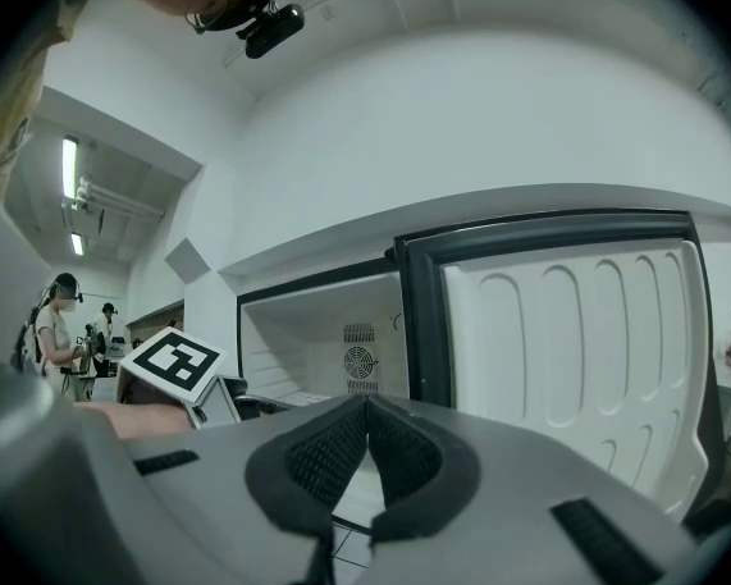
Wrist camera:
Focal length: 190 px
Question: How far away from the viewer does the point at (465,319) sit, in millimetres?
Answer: Somewhere near 149 millimetres.

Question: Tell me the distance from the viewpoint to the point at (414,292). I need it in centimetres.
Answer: Depth: 17.1 centimetres.

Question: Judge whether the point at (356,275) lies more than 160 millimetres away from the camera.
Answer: Yes.

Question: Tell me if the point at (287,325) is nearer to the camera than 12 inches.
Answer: No.

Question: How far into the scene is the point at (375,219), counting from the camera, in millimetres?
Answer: The point at (375,219) sits about 563 millimetres away.

